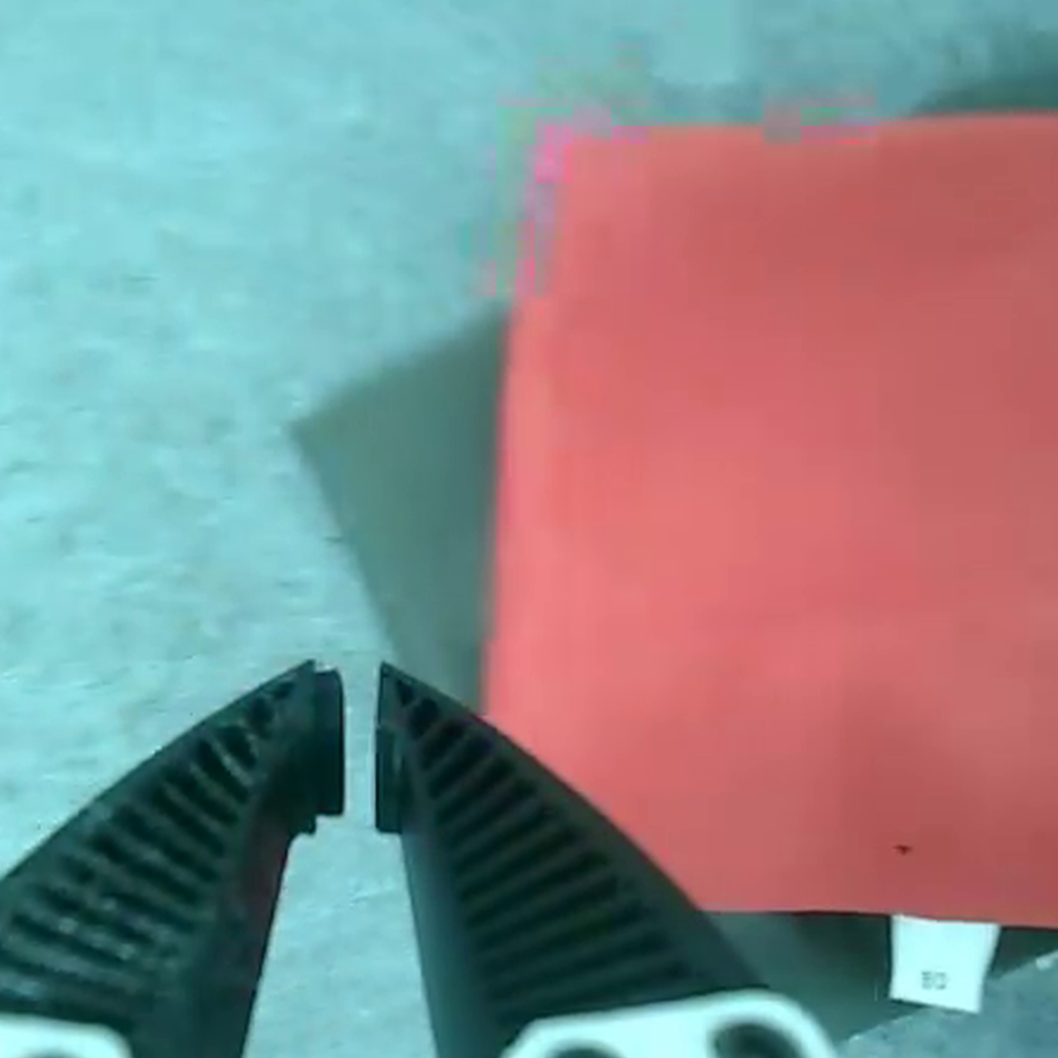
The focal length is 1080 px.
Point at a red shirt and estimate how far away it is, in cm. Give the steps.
Location: (826, 519)
Endpoints: (833, 136), (833, 909)
Apparent size = 909 - 136 = 773 px
True size: about 13.1 cm
Depth = focal length * true size / apparent size = 1080 * 13.1 / 773 = 18.3 cm
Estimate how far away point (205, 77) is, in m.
0.234
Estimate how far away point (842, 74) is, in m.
0.213
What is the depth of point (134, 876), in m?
0.096
